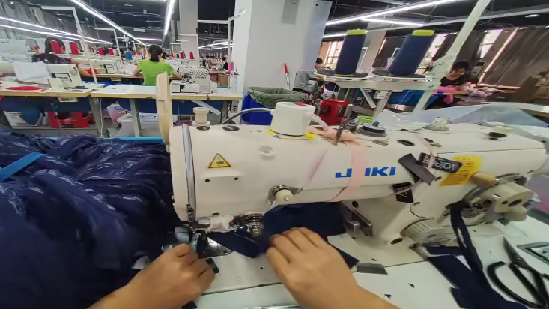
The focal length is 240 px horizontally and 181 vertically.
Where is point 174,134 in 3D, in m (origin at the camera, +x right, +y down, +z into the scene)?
(-0.094, -0.026, 0.210)

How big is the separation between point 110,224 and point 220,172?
147 mm

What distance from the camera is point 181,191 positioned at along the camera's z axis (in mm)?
199

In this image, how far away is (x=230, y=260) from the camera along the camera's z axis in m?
0.328

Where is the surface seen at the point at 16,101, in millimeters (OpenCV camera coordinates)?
(-2015, -558, 1537)

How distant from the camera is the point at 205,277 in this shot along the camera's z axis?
0.830ft

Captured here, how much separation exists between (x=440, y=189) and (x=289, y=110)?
0.728 ft

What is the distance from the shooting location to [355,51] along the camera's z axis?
21.49 inches

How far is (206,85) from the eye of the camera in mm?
1854

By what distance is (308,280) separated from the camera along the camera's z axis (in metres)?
0.224

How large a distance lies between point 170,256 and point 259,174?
0.164m

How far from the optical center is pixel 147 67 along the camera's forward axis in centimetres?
247.4

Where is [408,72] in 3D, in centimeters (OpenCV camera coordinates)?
(29.1, -24.2, 61.9)

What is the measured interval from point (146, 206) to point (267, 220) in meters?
0.198

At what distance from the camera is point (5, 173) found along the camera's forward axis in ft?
0.812

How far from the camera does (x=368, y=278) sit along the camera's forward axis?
13.69 inches
